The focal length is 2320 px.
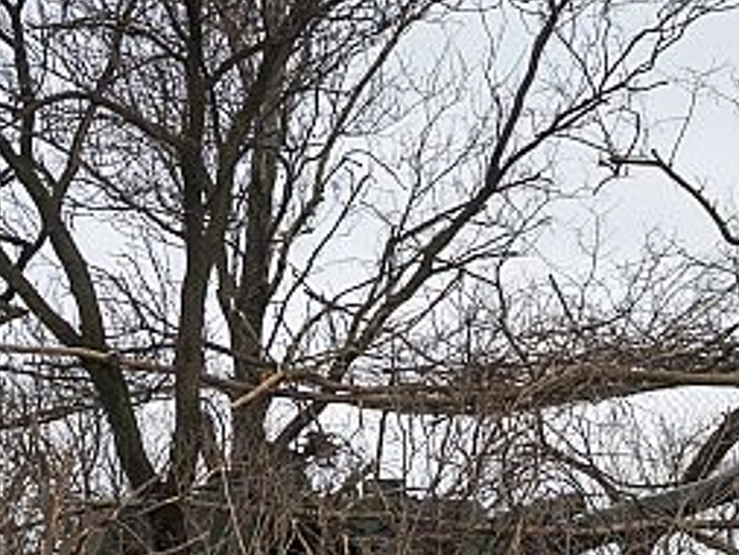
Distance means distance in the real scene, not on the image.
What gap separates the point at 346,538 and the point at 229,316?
6107mm

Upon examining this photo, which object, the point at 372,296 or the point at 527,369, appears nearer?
the point at 527,369

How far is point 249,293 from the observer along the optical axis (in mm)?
20894

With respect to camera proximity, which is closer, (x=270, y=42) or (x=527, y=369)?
(x=527, y=369)

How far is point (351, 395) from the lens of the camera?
49.8 ft

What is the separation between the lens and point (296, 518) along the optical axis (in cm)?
1487

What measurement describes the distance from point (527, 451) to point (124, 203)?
7.31 metres

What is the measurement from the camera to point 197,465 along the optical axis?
15907 mm

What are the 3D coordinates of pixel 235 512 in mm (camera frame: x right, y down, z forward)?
(-851, 1489, 14673)

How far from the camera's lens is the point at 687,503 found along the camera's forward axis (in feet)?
47.8

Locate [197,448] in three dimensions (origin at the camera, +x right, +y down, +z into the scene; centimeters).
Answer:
(-118, 117, 1590)

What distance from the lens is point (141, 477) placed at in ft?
57.6

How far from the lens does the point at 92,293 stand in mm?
19258

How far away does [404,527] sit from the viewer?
47.3ft

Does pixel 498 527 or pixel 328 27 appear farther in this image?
pixel 328 27

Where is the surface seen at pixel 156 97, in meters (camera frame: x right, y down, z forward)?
(-1.82, -1.53, 19.94)

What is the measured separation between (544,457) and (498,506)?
445mm

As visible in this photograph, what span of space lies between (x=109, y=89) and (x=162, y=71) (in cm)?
121

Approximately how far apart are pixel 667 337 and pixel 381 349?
1999 millimetres

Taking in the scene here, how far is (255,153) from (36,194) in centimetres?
271

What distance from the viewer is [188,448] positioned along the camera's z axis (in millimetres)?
15835
